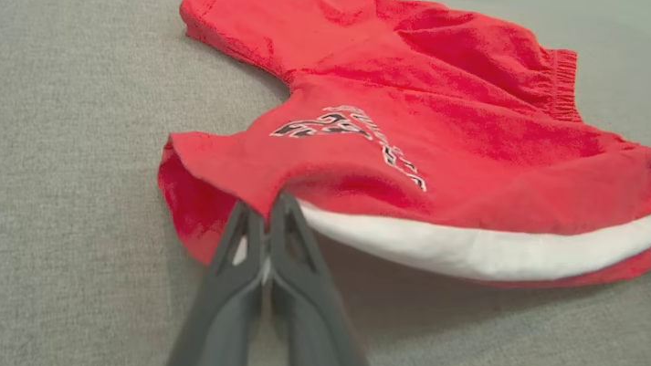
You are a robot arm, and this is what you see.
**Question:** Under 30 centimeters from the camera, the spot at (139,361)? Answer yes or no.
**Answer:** yes

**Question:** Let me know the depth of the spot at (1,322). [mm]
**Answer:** Approximately 160 millimeters.

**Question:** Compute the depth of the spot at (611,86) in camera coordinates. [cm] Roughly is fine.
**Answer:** Maybe 47 centimeters.

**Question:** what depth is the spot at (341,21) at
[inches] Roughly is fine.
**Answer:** Depth: 14 inches.

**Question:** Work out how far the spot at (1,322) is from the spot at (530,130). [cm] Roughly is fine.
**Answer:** 30 centimeters

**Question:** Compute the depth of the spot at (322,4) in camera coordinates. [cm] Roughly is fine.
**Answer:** The spot at (322,4) sits about 36 centimeters away.

